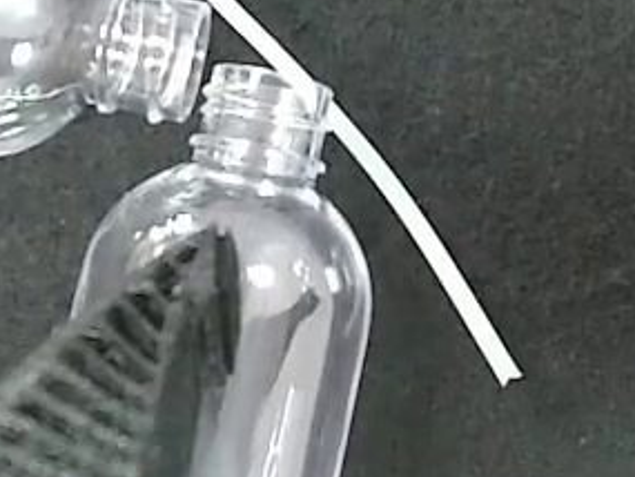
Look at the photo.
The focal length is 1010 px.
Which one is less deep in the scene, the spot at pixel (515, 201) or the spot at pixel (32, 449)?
The spot at pixel (32, 449).

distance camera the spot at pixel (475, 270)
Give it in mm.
174 mm.

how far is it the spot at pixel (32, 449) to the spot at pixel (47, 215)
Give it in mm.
83 mm.

